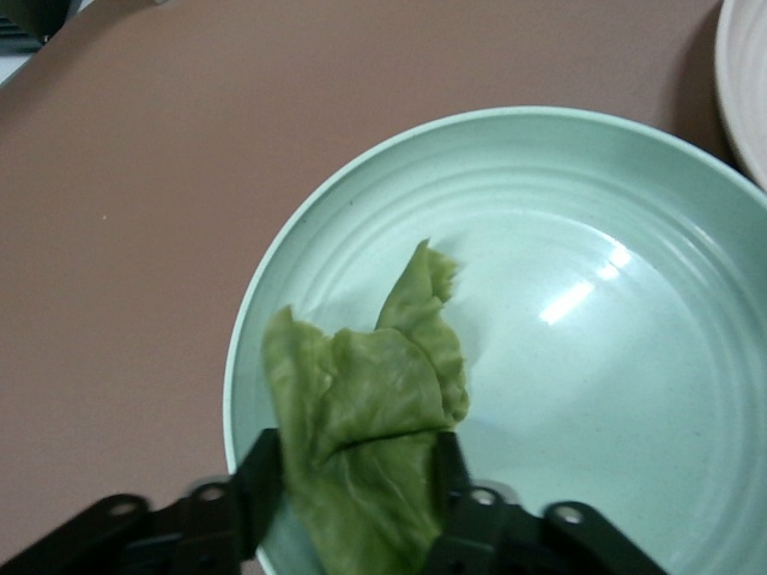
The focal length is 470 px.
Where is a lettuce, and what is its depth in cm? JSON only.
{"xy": [363, 400], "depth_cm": 14.6}
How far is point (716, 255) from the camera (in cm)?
15.4
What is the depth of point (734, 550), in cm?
13.5
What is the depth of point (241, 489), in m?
0.122
